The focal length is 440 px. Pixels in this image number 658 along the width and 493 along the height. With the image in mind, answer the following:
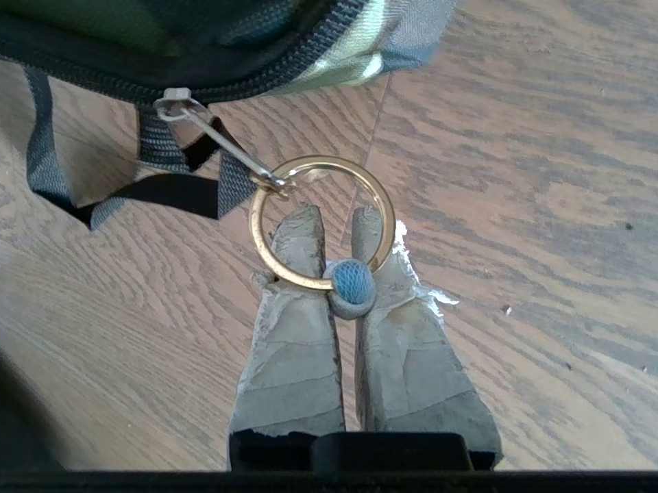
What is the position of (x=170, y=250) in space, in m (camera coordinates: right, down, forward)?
(-0.124, 0.003, 0.333)

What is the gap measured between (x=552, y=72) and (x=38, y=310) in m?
0.475

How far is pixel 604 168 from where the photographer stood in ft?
0.721

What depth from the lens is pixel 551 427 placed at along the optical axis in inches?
10.71

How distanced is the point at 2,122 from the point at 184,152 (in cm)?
29.4

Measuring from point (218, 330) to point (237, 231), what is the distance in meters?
0.089

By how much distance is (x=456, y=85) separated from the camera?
229 mm

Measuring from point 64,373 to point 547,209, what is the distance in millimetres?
472

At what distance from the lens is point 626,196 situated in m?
0.221

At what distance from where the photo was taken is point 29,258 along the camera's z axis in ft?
1.309

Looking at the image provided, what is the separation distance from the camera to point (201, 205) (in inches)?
10.95

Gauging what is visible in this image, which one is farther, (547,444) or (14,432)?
(14,432)

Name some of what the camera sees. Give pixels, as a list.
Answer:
- bag [270, 42]
- zipper slider [175, 100]
- gold ring [268, 260]

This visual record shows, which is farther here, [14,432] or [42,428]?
[42,428]

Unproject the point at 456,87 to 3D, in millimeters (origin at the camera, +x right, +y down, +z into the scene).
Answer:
(64, -81, 230)

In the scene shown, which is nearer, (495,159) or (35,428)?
(495,159)

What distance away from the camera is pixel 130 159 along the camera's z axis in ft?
1.036

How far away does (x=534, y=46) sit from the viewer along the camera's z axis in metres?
0.213
